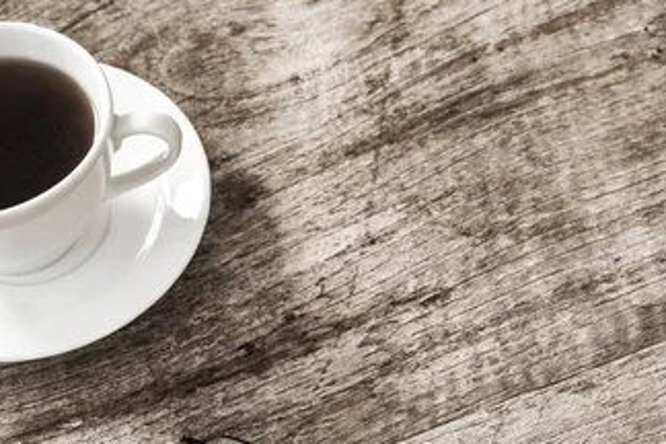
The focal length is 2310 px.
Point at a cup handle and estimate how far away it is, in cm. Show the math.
Position in the image: (151, 165)
Opposite edges: (118, 196), (161, 114)
Span in pixels = √((161 - 118)² + (196 - 114)²) = 93 px
True span ≈ 3.2 cm
Depth = focal length · true span / span in pixels = 2310 · 3.2 / 93 = 79.5 cm
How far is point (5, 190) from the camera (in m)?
0.792
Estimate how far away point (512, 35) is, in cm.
90.3
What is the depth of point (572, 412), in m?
0.839
